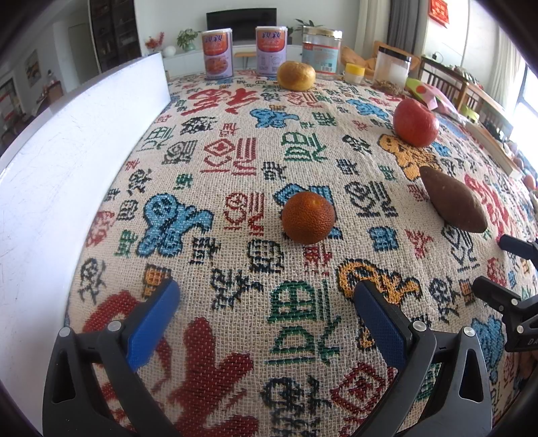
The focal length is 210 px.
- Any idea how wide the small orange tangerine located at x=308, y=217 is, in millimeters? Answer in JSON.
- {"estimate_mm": 30}
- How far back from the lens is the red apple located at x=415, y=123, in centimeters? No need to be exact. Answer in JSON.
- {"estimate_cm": 18}
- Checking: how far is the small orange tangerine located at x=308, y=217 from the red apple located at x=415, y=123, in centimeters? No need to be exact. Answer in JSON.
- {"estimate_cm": 20}
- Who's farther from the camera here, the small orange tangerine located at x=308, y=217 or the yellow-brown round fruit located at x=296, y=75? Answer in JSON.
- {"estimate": "yellow-brown round fruit"}
